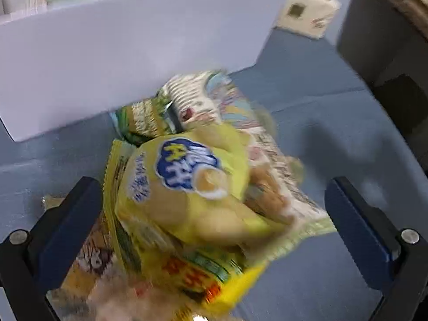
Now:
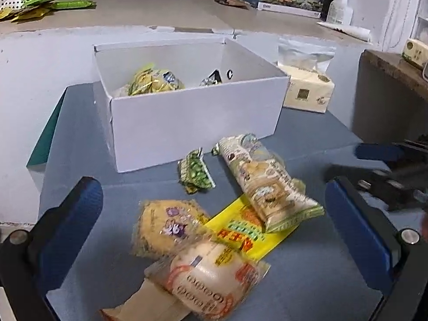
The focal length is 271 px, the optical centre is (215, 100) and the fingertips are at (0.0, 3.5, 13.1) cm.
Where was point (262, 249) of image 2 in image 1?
[237, 287]
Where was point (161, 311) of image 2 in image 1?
out of view
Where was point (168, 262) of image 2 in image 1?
[89, 318]
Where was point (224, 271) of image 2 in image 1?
out of view
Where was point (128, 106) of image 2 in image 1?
out of view
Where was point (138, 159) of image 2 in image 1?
[36, 120]
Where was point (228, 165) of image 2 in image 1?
[182, 130]
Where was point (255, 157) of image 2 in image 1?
[229, 119]
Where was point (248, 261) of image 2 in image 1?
out of view
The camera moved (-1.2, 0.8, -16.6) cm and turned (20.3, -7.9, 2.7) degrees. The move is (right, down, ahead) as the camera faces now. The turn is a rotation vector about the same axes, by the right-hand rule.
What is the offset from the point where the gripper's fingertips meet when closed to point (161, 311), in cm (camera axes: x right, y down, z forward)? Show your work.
Same point in image 1: out of view, so can't triangulate
Estimated depth ~ 18.6 cm
Right of the camera ~ -4.9 cm
Down from the camera ~ 19.1 cm
Offset = (right, down, depth) - fingertips = (-4.9, 19.1, 18.6) - (0.0, 3.5, 13.1) = (-4.9, 15.6, 5.5) cm
Between the fingers? no
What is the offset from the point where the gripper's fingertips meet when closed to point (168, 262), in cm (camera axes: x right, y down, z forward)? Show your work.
Same point in image 1: (89, 318)
Lens distortion: too large to triangulate
Estimated depth ~ 22.9 cm
Right of the camera ~ -4.7 cm
Down from the camera ~ 15.9 cm
Offset = (right, down, depth) - fingertips = (-4.7, 15.9, 22.9) - (0.0, 3.5, 13.1) = (-4.7, 12.4, 9.8) cm
Between the fingers? no
